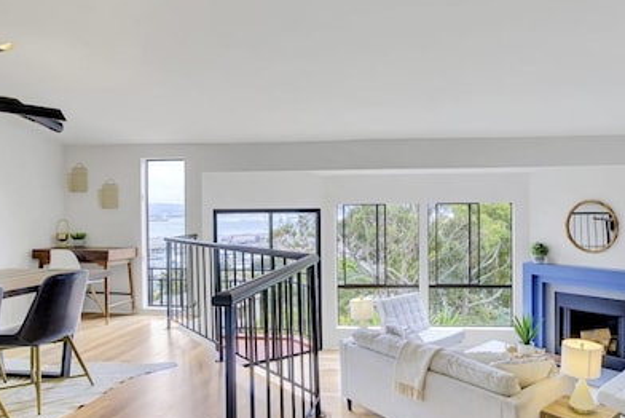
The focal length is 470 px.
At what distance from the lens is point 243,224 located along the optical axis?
6.76 m

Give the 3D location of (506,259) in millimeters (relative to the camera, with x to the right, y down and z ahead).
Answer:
(2710, 702, 6243)

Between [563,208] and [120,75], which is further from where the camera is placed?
[563,208]

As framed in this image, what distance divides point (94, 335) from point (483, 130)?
468 cm

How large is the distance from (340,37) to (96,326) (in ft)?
14.4

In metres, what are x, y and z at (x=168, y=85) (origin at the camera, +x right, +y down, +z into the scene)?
(-1.32, -1.16, 4.73)

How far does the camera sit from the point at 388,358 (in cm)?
386

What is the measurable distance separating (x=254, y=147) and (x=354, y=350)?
2.87 metres

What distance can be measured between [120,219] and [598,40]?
19.3 ft

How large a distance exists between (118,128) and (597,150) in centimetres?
556

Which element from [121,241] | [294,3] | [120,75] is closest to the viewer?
[294,3]

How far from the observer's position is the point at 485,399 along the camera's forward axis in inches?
119

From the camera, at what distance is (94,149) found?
22.1 ft

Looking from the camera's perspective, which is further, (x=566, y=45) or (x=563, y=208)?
(x=563, y=208)

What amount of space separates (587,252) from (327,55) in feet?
13.0

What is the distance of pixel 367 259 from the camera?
6639mm

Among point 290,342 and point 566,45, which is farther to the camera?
point 566,45

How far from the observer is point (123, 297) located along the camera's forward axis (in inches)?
262

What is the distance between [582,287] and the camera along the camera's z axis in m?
5.35

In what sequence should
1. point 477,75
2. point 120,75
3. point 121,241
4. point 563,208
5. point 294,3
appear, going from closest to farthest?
point 294,3 → point 477,75 → point 120,75 → point 563,208 → point 121,241

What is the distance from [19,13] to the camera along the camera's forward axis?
12.5 ft

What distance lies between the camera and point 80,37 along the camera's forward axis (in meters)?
4.02

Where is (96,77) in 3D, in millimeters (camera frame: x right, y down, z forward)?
(-1936, -1201, 4722)
